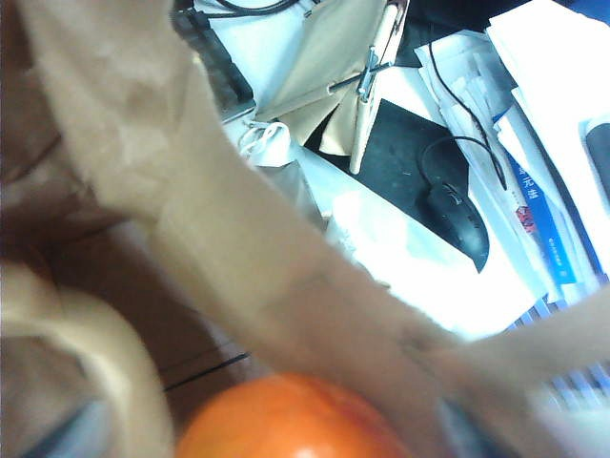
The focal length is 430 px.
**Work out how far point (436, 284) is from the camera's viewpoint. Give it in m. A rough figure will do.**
~0.51 meters

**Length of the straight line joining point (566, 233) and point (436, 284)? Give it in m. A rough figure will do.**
~0.18 meters

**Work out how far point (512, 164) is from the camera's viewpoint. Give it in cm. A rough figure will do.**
~56 centimeters

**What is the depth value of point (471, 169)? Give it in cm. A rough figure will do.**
~60 centimeters

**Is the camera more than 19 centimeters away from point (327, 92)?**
yes

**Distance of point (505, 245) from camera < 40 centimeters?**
no

